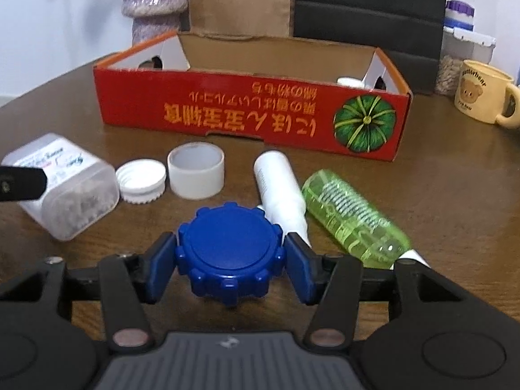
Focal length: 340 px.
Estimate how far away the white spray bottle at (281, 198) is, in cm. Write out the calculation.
Physical span: about 2.9 cm
Endpoints: (261, 203), (302, 195)
Apparent span = sqrt((302 - 261)^2 + (203 - 195)^2) = 42 px
Distance from the camera = focal length * physical span / apparent span = 340 * 2.9 / 42 = 23.5 cm
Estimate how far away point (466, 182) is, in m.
0.27
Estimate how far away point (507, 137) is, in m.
0.37
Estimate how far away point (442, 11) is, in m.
0.42
